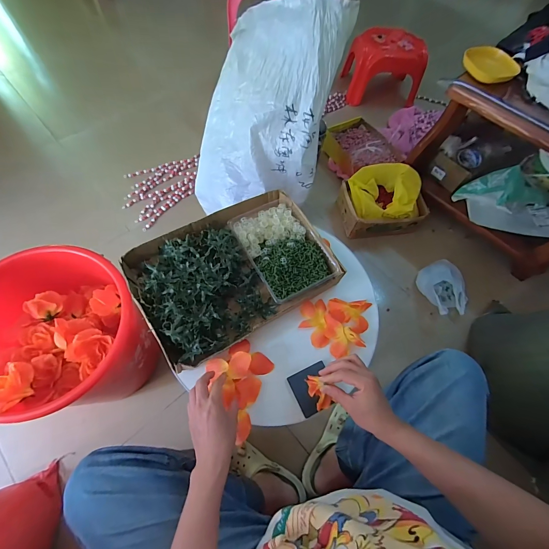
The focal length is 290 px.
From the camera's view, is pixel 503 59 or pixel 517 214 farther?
pixel 517 214

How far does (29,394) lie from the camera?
53.0 cm

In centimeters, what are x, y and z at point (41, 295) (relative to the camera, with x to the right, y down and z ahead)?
(-51.8, 4.8, 64.1)

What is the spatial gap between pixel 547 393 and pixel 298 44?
0.987m

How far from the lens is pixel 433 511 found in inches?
17.64

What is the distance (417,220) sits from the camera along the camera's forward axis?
1.053 meters

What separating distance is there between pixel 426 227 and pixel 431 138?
0.311m

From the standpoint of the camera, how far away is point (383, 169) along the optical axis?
106.9 centimetres

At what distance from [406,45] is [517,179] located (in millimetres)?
794

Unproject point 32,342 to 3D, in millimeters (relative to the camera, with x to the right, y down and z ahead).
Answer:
(-516, 146, 616)

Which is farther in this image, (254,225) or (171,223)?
(171,223)

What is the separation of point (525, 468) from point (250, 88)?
1.306 m

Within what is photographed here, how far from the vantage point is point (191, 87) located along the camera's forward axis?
1.352 m

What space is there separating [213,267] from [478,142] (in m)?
1.119

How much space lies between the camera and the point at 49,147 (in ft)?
4.057

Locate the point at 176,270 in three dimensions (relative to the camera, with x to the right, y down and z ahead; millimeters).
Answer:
(-209, -9, 615)

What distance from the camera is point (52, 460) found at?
757mm

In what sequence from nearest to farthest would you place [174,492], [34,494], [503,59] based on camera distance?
[174,492]
[34,494]
[503,59]

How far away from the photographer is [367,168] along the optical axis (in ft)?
3.520

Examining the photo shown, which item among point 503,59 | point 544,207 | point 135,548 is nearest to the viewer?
point 135,548

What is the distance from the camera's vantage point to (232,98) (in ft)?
2.811

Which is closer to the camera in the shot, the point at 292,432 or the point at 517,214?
the point at 292,432

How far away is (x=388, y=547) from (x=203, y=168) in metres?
1.007
